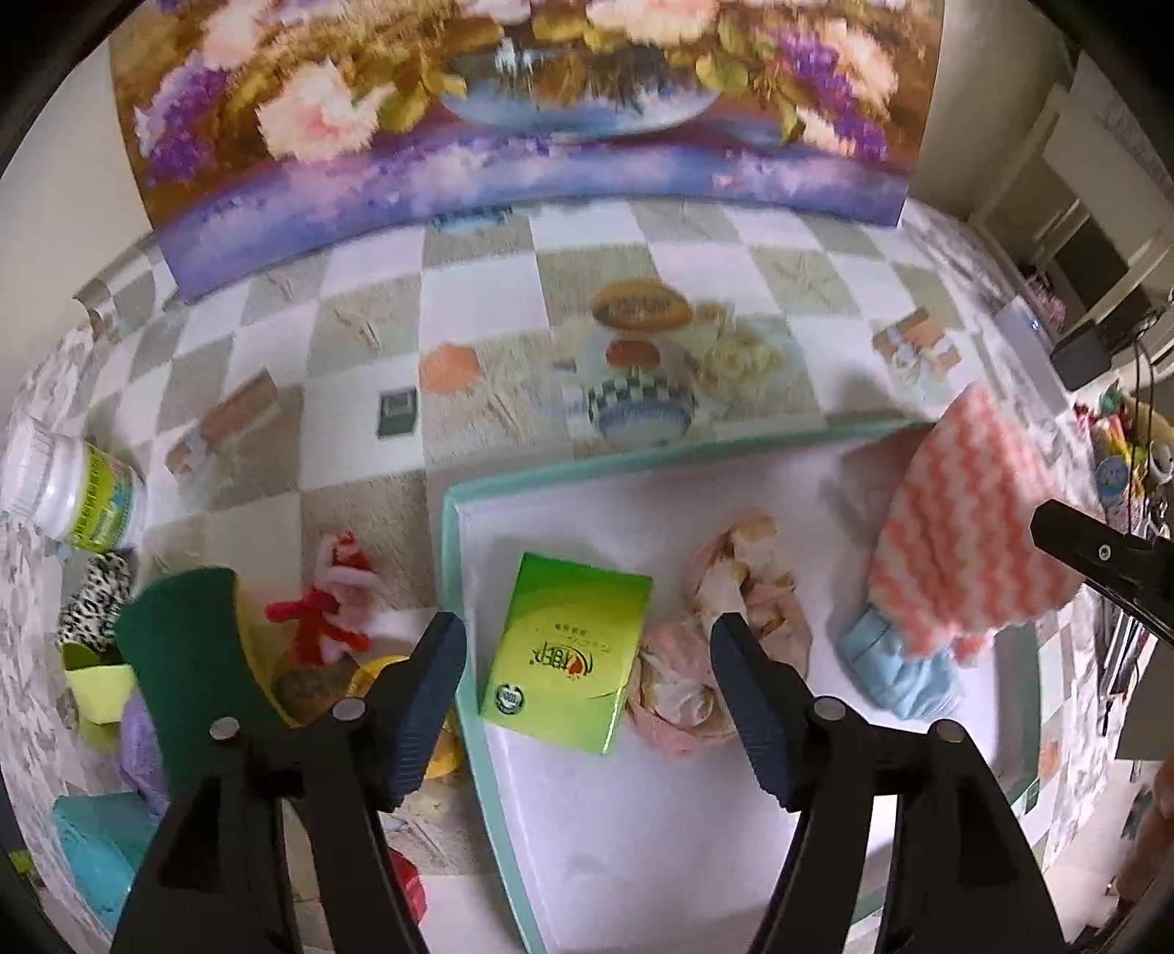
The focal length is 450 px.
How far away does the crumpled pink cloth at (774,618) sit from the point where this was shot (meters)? Roughly 0.150 m.
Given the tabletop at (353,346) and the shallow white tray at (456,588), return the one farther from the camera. The tabletop is farther.
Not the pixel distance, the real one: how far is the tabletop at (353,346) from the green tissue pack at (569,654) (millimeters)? Just about 189 mm.
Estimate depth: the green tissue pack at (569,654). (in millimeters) Depth: 143 mm.
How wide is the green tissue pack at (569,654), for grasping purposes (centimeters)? Best guess: 4.6 cm.
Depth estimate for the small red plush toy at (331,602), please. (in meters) It's roughly 0.151 m from the lens.
